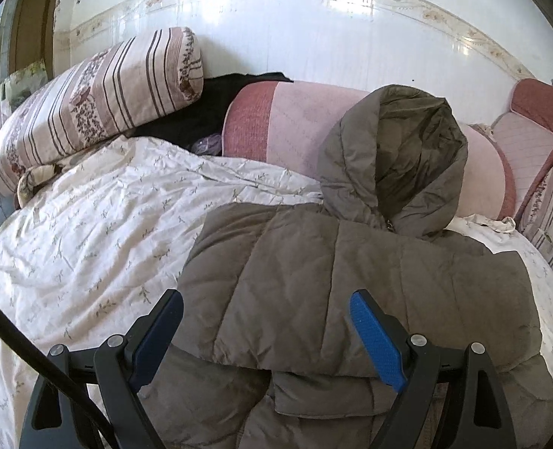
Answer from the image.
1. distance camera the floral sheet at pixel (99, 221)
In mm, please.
About 302 mm from the camera.
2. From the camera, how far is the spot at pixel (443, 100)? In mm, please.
That's 271 mm.
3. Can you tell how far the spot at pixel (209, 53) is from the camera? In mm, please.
546 mm from the camera.
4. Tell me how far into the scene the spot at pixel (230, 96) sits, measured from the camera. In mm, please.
Maybe 484 mm.
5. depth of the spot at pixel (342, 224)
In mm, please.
247 mm from the camera.
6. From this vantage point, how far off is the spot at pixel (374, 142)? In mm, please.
It's about 293 mm away.
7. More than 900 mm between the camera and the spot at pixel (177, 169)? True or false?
False.
